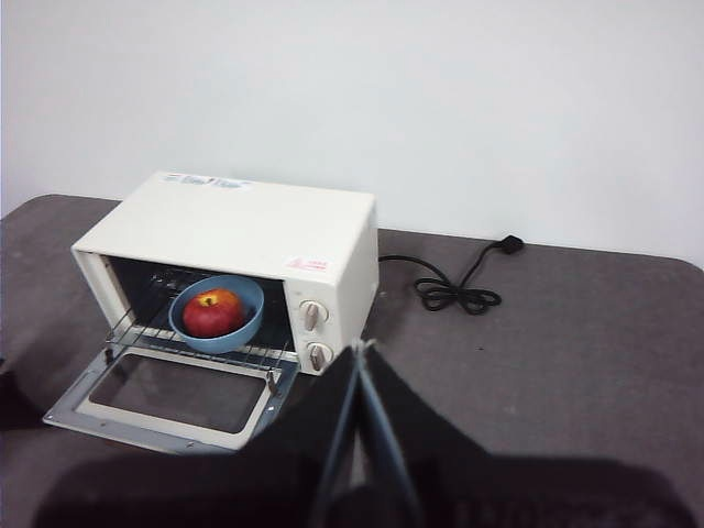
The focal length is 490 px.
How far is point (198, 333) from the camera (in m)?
0.612
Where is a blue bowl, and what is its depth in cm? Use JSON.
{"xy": [248, 290], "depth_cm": 64.3}
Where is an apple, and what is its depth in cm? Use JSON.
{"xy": [213, 314], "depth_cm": 61.3}
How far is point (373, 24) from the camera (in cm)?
76.1
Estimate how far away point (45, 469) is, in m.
0.610
